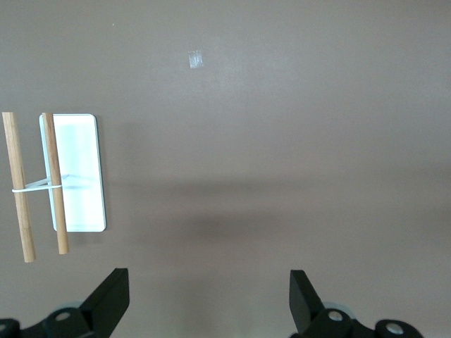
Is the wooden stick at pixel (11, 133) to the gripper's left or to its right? Left.
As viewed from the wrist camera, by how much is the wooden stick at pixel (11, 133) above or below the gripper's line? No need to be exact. Up by 10cm.
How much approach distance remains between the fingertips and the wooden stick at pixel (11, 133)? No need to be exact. Around 25cm.
